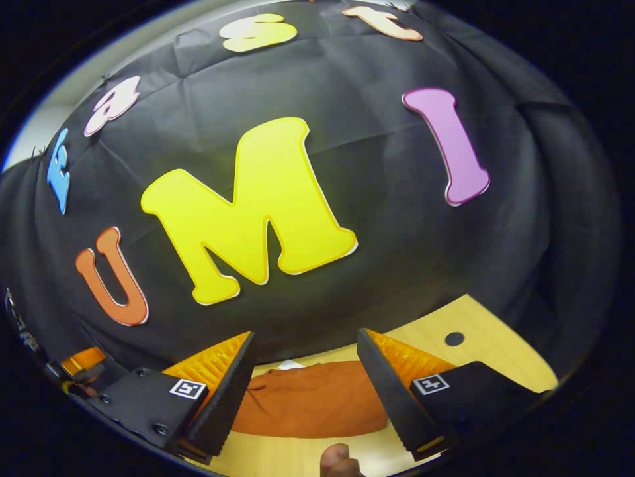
What's the depth to the pale wooden desk at (477, 325)?
(A) 71.7 cm
(B) 123.4 cm
(C) 41.6 cm
C
Distance from the pale wooden desk at (477, 325) to the spot at (260, 99)?
(A) 80.6 cm
(B) 40.5 cm
A
Along the viewing direction, how far away is the spot at (153, 333)?
(A) 20.7 cm
(B) 41.5 cm
B
Checking: how far is the spot at (260, 99) from my camera right now?
(A) 67.4 cm
(B) 15.7 cm
(C) 32.5 cm
(D) 7.6 cm
C
